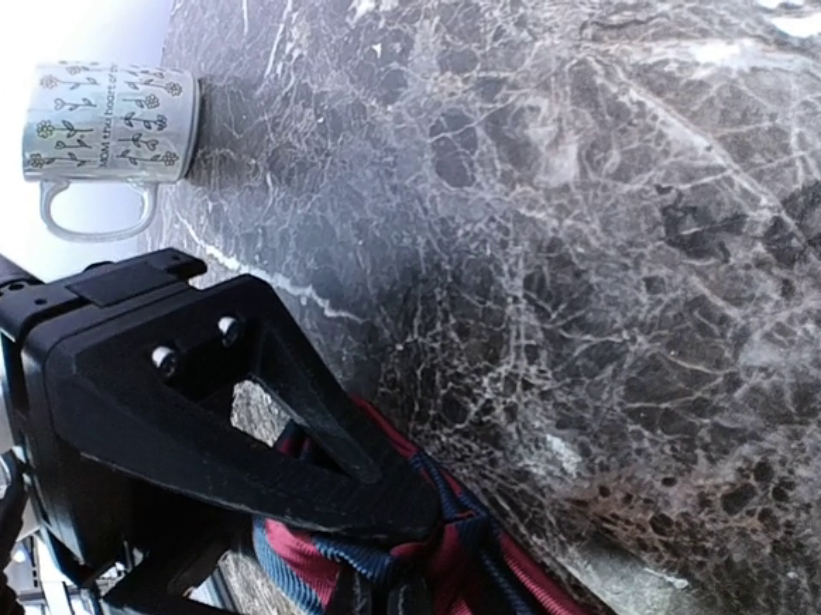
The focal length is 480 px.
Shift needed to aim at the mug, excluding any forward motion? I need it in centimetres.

left: 17.3 centimetres, then up: 10.4 centimetres

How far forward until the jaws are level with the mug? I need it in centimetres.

22.0 centimetres

